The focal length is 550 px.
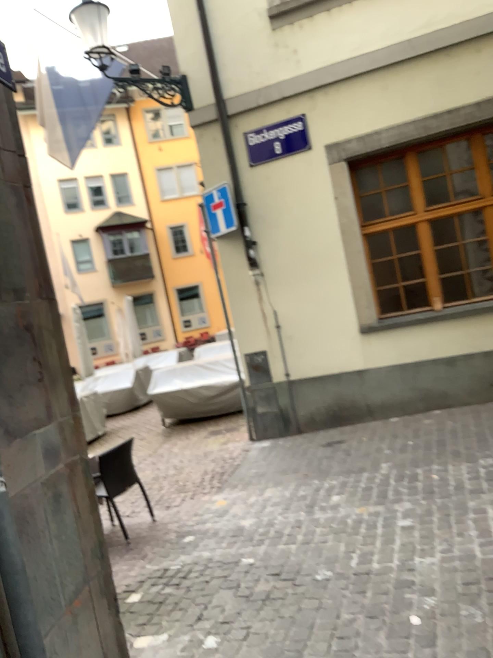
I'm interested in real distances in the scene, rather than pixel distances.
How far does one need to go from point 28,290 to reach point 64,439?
66 cm

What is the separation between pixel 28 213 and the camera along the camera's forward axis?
7.96 ft

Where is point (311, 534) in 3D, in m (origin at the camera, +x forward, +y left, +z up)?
(3.82, -0.44, -1.43)

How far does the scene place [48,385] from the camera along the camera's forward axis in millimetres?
2369

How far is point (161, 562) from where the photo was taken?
399 cm

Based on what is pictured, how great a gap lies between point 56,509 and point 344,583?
1670 mm

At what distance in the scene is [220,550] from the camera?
3.93 metres

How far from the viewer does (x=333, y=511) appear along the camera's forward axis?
4141 mm

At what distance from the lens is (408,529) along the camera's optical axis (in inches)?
139

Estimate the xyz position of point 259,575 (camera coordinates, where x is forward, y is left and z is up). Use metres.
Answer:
(3.38, -0.07, -1.52)

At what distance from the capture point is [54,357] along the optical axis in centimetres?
245

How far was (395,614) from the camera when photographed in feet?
8.72

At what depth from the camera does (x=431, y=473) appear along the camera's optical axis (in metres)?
4.44

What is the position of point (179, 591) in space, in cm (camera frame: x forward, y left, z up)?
(345, 42, -164)
